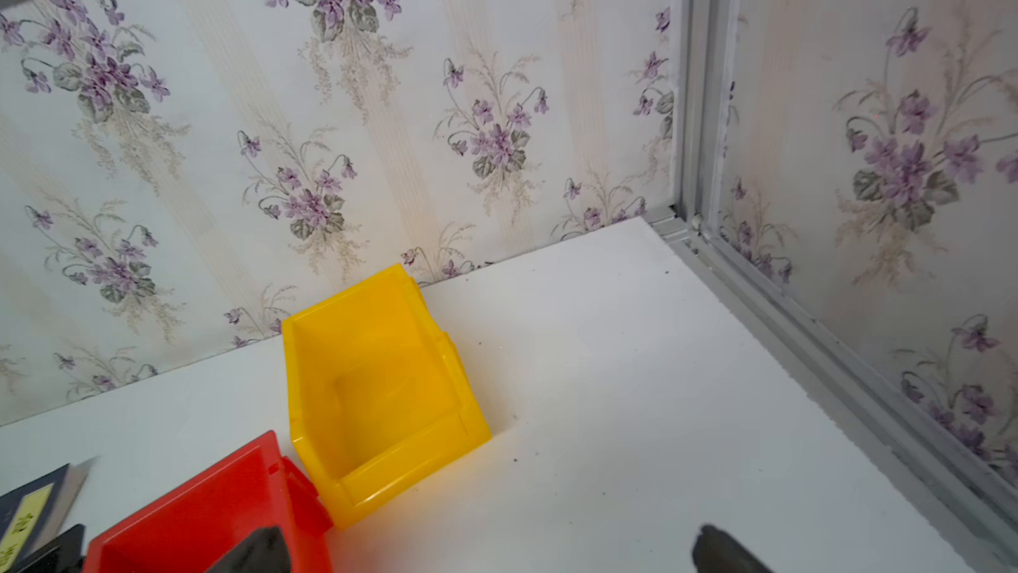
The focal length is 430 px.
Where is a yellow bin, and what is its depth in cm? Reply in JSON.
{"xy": [385, 412], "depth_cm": 38.2}
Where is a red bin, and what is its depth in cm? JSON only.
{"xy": [165, 544], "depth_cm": 28.1}
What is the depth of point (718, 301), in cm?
38.3
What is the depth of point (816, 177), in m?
0.365
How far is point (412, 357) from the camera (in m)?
0.424
